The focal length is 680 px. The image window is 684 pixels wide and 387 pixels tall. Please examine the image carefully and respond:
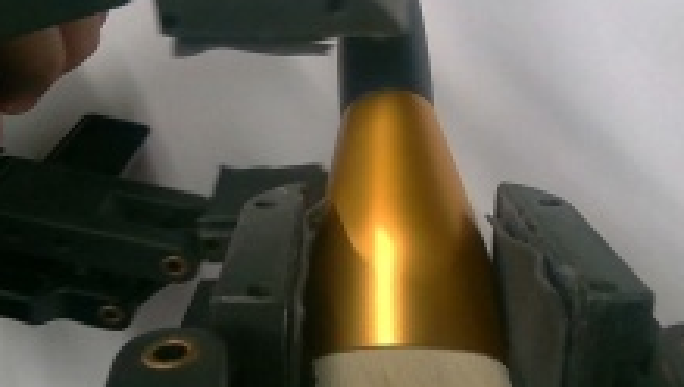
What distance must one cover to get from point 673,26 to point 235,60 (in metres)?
0.134

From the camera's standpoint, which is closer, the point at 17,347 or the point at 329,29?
the point at 329,29

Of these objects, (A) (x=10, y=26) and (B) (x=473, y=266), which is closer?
(B) (x=473, y=266)

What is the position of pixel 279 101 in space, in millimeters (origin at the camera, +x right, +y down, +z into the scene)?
(-19, -29, 212)

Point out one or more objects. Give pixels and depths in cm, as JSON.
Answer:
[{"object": "brush", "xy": [395, 244], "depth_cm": 8.7}]

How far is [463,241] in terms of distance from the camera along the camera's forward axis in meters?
0.090

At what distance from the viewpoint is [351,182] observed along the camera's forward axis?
0.313ft

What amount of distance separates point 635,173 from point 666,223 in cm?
1.4

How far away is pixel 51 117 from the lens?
0.263 meters

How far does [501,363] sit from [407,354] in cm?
1.3

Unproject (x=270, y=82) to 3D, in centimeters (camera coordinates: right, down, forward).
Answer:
(-2.3, -3.5, 21.8)

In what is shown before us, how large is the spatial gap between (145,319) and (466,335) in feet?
0.445

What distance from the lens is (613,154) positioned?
15.5 cm

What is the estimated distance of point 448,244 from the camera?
88 mm

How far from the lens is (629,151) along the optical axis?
15.4 cm

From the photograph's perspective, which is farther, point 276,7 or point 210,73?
point 210,73

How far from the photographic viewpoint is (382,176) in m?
0.094

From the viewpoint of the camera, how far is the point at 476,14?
19.3 centimetres
